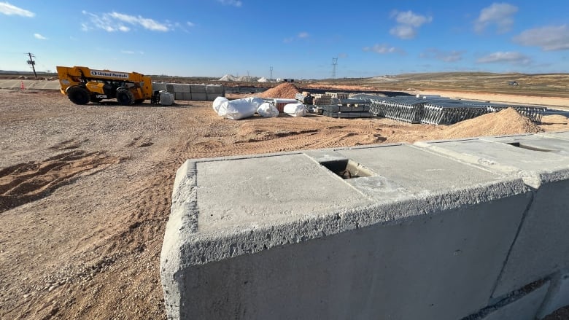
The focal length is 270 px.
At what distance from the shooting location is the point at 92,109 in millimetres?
14539

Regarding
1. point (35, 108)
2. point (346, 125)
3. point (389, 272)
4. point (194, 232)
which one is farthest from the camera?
point (35, 108)

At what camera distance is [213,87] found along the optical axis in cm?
2247

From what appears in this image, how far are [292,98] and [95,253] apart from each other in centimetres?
2145

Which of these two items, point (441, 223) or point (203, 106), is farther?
point (203, 106)

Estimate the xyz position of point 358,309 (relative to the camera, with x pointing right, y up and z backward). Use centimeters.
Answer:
(49, -98, -177)

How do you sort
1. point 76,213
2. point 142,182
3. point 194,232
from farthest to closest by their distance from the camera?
point 142,182 > point 76,213 > point 194,232

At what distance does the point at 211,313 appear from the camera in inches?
55.1

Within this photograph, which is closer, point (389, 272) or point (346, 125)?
point (389, 272)

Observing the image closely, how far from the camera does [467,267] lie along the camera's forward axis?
210cm

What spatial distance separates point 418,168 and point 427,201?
85cm

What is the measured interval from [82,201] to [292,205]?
4.50 m

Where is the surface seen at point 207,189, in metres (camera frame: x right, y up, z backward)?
(-0.58, -0.22, -2.02)

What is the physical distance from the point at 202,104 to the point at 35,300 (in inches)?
717

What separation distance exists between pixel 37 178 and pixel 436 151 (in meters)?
7.14

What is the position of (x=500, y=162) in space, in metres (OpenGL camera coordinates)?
(2.11, -0.02, -2.63)

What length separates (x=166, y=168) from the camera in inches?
247

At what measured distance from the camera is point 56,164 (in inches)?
249

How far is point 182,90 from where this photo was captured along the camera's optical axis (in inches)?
848

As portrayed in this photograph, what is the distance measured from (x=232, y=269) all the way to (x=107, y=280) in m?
2.34

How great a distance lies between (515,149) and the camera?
322 cm

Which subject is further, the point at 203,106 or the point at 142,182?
the point at 203,106

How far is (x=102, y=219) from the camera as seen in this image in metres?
4.04
